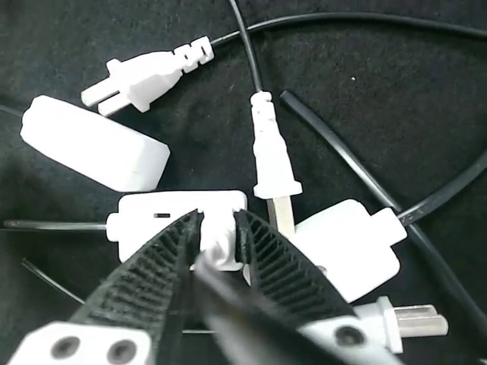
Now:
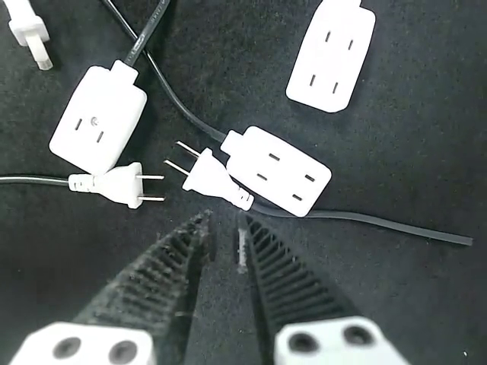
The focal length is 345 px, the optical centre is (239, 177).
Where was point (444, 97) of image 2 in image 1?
out of view
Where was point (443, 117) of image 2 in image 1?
out of view
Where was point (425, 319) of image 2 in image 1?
out of view
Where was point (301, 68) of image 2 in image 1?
out of view
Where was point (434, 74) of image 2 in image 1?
out of view
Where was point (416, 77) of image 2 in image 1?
out of view
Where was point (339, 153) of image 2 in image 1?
out of view
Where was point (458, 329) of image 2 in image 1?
out of view
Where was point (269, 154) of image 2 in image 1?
out of view
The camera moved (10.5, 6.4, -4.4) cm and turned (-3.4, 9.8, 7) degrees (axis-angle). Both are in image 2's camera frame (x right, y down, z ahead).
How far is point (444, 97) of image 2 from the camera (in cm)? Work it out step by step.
Same point in image 1: out of view, so can't triangulate
Depth by eye ~ 18.7 cm
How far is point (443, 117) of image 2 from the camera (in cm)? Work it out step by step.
Same point in image 1: out of view, so can't triangulate
Depth by eye ~ 18.8 cm
